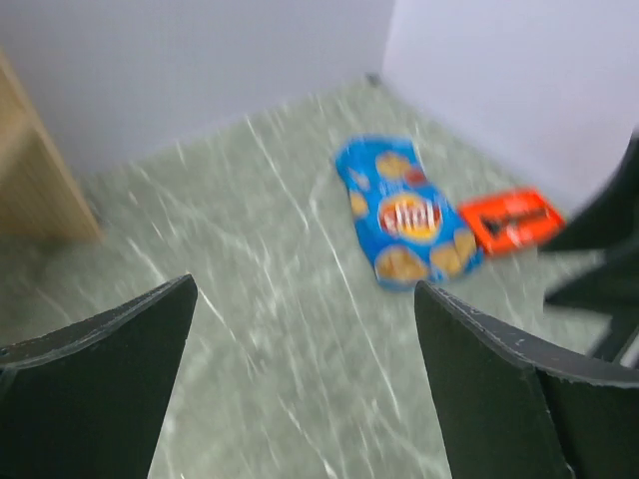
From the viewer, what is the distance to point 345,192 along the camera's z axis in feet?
2.23

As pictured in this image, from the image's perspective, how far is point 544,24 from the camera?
0.64 m

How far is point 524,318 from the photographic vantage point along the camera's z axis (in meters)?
0.55

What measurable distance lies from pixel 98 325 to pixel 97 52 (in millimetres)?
608

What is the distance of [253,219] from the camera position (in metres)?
0.62

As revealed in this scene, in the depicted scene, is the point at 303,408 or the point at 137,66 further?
the point at 137,66

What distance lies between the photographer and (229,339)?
49.7 centimetres

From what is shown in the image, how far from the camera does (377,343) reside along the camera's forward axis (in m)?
0.51

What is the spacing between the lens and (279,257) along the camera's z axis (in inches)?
22.94

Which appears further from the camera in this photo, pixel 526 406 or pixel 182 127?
pixel 182 127

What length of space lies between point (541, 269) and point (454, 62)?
0.46 meters

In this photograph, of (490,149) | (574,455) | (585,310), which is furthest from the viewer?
(490,149)

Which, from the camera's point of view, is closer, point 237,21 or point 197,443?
point 197,443

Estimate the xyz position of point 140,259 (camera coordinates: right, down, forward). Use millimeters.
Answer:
(-256, 26, 561)

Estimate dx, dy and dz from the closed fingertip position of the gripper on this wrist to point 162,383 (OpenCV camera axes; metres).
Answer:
(-0.043, 0.026, -0.028)

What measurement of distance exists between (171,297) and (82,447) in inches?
2.06

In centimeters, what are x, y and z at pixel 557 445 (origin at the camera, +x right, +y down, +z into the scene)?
(3.9, 3.3, 6.3)

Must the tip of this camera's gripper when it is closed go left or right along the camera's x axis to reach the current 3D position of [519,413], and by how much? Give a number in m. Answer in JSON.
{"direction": "right", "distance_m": 0.044}

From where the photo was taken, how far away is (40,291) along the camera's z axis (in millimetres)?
517

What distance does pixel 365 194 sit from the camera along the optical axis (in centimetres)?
64.3

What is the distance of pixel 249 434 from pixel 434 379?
1.204 ft

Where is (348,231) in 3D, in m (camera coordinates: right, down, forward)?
(0.049, -0.018, 0.626)

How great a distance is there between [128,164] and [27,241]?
0.20 metres

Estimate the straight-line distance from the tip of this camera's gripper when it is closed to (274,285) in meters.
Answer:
0.41

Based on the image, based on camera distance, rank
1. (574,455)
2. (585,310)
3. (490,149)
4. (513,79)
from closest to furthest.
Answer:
1. (574,455)
2. (585,310)
3. (513,79)
4. (490,149)

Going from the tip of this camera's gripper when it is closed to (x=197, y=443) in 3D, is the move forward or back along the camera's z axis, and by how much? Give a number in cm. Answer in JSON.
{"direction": "forward", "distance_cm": 27.1}

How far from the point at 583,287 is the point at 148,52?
645mm
